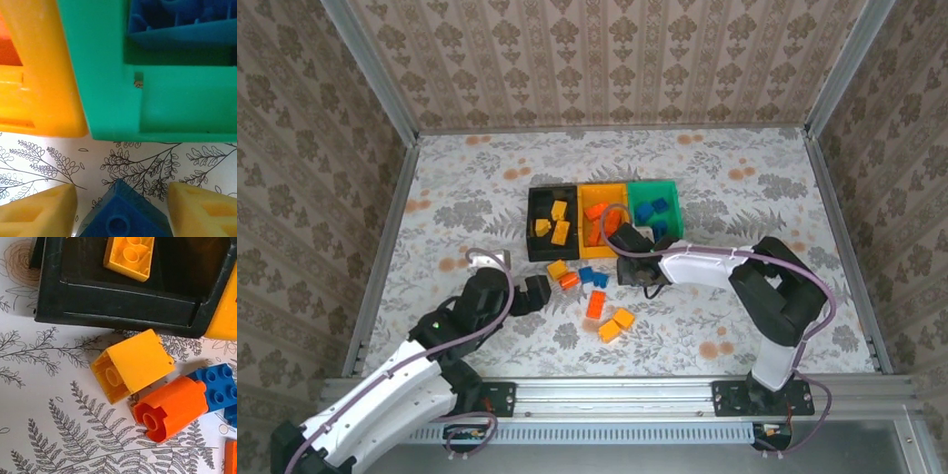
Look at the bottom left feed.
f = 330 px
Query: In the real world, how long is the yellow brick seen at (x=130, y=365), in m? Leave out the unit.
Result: 0.049
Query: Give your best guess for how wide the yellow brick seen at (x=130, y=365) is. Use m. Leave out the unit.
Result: 0.032
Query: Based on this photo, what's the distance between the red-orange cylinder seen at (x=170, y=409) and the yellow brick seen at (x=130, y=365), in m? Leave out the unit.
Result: 0.037
